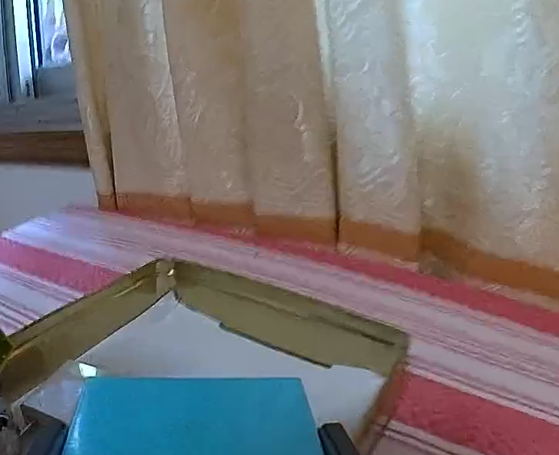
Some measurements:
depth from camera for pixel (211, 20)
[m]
0.462 m.
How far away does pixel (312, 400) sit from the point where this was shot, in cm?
27.5 cm.
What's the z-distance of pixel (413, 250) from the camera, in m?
0.462 m.
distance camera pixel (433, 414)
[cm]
27.3 cm.
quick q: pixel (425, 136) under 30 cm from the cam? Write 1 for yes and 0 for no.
0
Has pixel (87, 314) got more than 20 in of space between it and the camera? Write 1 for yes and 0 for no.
0
